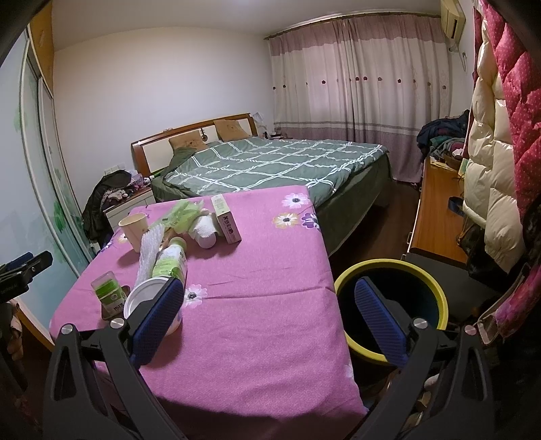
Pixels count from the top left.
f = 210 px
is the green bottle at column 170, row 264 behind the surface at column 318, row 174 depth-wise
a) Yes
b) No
b
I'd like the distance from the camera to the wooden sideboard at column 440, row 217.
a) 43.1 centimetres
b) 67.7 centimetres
b
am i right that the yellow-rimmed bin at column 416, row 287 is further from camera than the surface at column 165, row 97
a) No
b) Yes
a
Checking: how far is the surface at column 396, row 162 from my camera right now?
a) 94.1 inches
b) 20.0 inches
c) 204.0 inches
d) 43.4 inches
a
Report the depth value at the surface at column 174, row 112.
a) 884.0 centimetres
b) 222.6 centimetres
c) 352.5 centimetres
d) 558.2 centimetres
b
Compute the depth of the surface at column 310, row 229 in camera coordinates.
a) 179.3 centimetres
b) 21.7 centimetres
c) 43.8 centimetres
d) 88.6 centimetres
c
